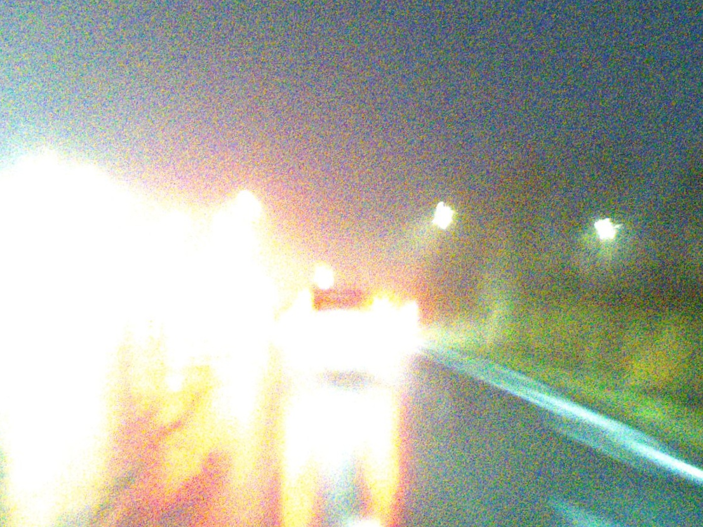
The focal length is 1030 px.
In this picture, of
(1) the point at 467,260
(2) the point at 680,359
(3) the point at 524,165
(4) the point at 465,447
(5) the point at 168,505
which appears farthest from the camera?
(1) the point at 467,260

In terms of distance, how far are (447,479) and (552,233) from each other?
2270 cm

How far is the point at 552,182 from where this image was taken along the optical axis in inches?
1228

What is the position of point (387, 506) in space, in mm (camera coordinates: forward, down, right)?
(6920, 1576, 244)

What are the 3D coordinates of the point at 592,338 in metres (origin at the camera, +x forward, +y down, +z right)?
(24.18, 1.70, 5.76)

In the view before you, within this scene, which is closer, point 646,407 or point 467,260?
point 646,407

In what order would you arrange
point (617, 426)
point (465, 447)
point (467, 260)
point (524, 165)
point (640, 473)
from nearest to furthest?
point (640, 473) → point (465, 447) → point (617, 426) → point (524, 165) → point (467, 260)

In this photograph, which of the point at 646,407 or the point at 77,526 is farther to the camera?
the point at 646,407

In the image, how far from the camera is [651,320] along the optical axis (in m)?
20.6

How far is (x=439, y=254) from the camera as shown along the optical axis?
4240cm

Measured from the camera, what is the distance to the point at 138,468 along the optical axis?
331 inches

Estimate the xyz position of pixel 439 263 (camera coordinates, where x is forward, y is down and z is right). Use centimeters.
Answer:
(4183, 1, 360)

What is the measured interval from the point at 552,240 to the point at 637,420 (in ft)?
57.9

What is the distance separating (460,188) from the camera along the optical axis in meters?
42.3

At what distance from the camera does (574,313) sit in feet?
81.8

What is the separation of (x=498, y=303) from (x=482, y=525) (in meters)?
24.5

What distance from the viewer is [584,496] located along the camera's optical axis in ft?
24.3

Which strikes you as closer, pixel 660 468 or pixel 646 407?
pixel 660 468

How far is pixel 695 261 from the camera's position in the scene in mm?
20630

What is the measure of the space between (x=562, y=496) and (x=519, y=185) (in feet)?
80.7

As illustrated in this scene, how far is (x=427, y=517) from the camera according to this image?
263 inches

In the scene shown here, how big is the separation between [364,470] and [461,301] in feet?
70.1

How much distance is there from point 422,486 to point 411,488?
16 cm
